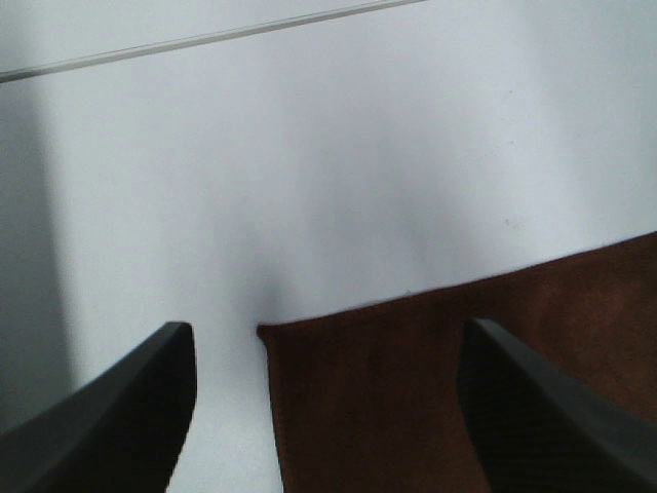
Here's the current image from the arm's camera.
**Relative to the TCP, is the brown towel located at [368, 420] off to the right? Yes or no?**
yes

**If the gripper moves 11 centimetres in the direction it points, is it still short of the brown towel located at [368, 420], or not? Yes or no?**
no

